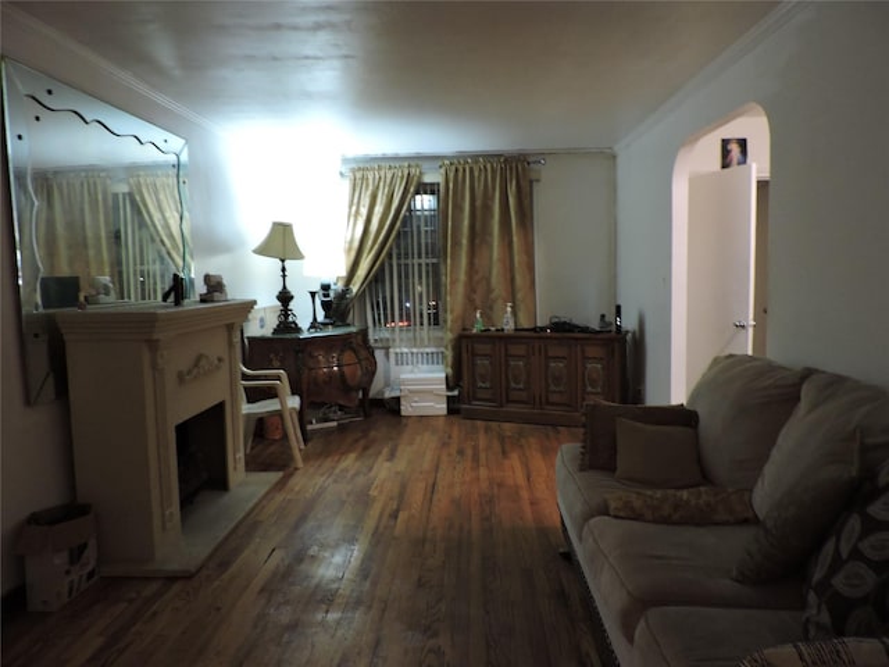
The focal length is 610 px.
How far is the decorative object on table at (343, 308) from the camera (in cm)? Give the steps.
Opposite edges: (344, 286), (339, 325)
Physical size ≈ 35.7 cm
Size in pixels = √((344 - 339)² + (325 - 286)²) = 39 px
Depth = focal length · physical size / size in pixels = 610 · 35.7 / 39 = 558.4 cm
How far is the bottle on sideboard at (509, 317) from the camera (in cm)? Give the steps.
Opposite edges: (508, 302), (508, 332)
Physical size ≈ 26.7 cm
Size in pixels = 332 - 302 = 30 px
Depth = focal length · physical size / size in pixels = 610 · 26.7 / 30 = 542.9 cm
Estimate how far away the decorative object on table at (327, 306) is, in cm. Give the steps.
Opposite edges: (325, 282), (327, 325)
Physical size ≈ 39.2 cm
Size in pixels = √((327 - 325)² + (325 - 282)²) = 43 px
Depth = focal length · physical size / size in pixels = 610 · 39.2 / 43 = 556.1 cm
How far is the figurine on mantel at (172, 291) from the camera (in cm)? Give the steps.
Opposite edges: (179, 274), (164, 303)
Physical size ≈ 16.5 cm
Size in pixels = √((179 - 164)² + (303 - 274)²) = 33 px
Depth = focal length · physical size / size in pixels = 610 · 16.5 / 33 = 305.0 cm
